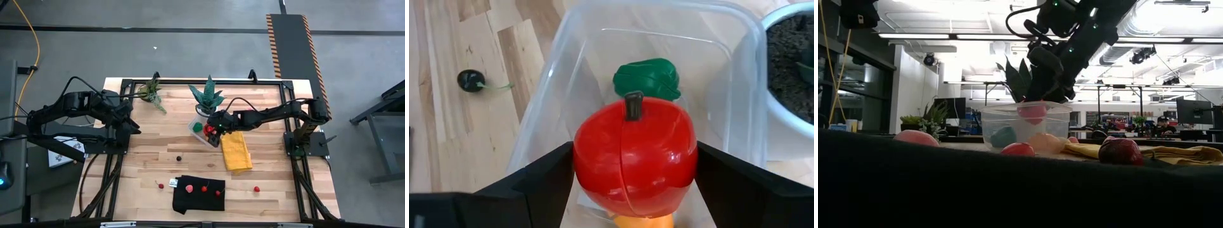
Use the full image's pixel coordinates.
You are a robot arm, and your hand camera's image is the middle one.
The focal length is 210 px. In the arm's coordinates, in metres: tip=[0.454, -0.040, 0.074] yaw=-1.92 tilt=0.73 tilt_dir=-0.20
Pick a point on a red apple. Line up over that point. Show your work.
Red apple: at (631, 155)
Going straight down, the gripper lands at: (635, 149)
Offset right in the picture ≈ 0.000 m
Offset up in the picture ≈ -0.009 m
Picture right, in the arm's axes = (cos(yaw), sin(yaw)) = (cos(-1.92), sin(-1.92)) = (-0.342, -0.940)
Picture up, in the arm's axes = (-sin(yaw), cos(yaw)) = (0.940, -0.342)
Move = offset right · picture right + offset up · picture up = 0.000 · (-0.342, -0.940) + (-0.009) · (0.940, -0.342) = (-0.008, 0.003) m
Target = tip + move = (0.454, -0.040) + (-0.008, 0.003) = (0.446, -0.037) m
Distance to move = √((-0.008)² + 0.003²) = 0.009 m
Lined up before the move (within 0.02 m)? 0.009 < 0.02, so yes
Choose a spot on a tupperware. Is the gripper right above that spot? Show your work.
Tupperware: at (567, 57)
Going straight down, the gripper lands at: (635, 149)
Offset right in the picture ≈ -0.073 m
Offset up in the picture ≈ 0.116 m
Picture right, in the arm's axes = (cos(yaw), sin(yaw)) = (cos(-1.92), sin(-1.92)) = (-0.342, -0.940)
Picture up, in the arm's axes = (-sin(yaw), cos(yaw)) = (0.940, -0.342)
Move = offset right · picture right + offset up · picture up = -0.073 · (-0.342, -0.940) + 0.116 · (0.940, -0.342) = (0.134, 0.029) m
Target = tip + move = (0.454, -0.040) + (0.134, 0.029) = (0.588, -0.011) m
Distance to move = √(0.134² + 0.029²) = 0.137 m
Lined up (within 0.02 m)? 0.137 ≥ 0.02, so no
